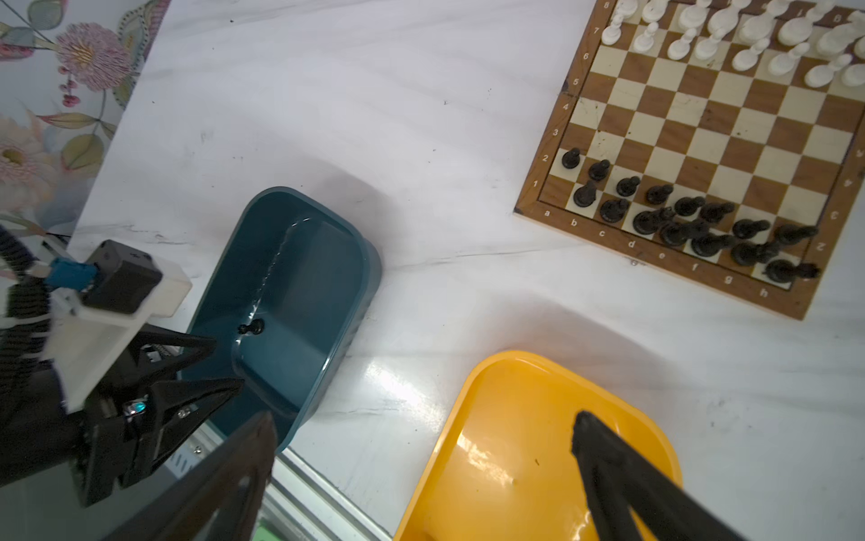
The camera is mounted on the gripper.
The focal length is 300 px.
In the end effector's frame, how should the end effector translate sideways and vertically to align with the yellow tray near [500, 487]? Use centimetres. right by 7.9 cm, down by 23.5 cm
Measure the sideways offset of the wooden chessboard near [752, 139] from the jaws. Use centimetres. right by 28.5 cm
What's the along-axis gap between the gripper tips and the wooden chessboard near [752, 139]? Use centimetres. around 20.6 cm
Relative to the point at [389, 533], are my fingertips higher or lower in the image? higher
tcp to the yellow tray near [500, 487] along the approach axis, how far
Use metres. around 0.106 m
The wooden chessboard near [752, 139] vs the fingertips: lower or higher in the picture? higher
